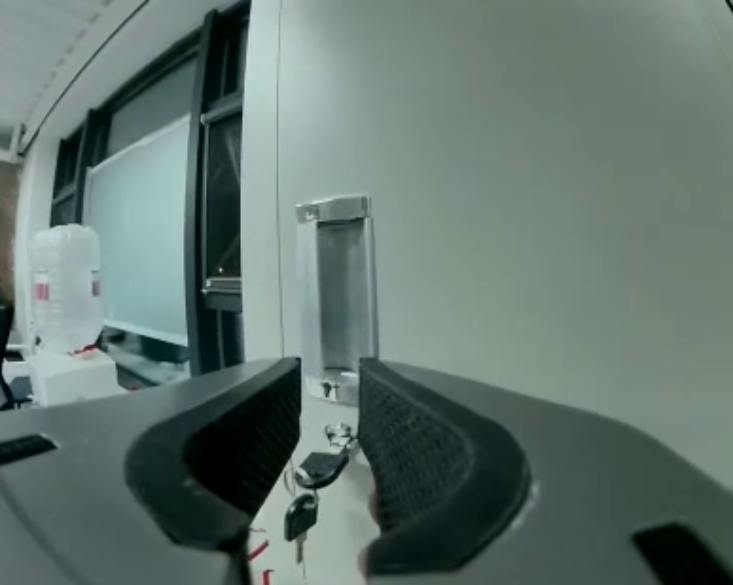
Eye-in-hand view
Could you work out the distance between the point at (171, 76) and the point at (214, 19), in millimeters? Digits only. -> 554
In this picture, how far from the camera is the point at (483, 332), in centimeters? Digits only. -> 12.4
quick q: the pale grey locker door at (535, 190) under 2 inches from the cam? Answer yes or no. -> no
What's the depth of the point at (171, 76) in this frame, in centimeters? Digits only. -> 122.8
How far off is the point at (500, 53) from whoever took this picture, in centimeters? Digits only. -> 10.0
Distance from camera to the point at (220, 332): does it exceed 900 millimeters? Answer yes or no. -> yes
